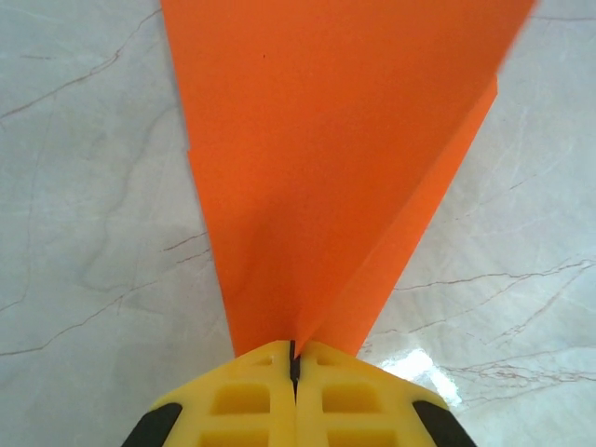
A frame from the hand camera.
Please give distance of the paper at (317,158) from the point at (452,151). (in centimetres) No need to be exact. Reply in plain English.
The paper at (317,158) and the point at (452,151) are 4 centimetres apart.
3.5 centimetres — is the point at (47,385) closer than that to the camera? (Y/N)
N
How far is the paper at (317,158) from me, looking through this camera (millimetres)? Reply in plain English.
The distance from the camera to the paper at (317,158) is 100 millimetres.
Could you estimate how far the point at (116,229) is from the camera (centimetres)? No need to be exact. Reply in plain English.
The depth of the point at (116,229) is 9 centimetres.
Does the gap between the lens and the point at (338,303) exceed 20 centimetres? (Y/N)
N
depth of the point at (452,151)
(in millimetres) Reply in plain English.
Relative to the camera, the point at (452,151) sits at a depth of 109 millimetres.
